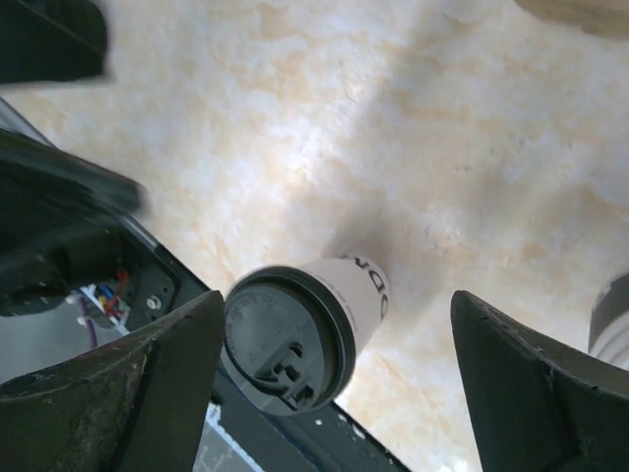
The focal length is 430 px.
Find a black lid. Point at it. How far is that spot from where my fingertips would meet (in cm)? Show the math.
Where the fingertips would meet: pixel (337, 297), depth ≈ 14.9 cm
Black lid: pixel (283, 356), depth ≈ 23.6 cm
Forward = object depth − fingertip depth = 23.6 − 14.9 = 8.7 cm
Right of the fingertips ≈ -3.2 cm
Down from the fingertips ≈ 4.5 cm
Straight-line distance = √(forward² + right² + down²) = √(8.7² + (-3.2)² + 4.5²) = 10.3 cm
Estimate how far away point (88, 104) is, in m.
0.446
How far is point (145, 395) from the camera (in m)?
0.088
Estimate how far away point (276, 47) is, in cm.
33.9
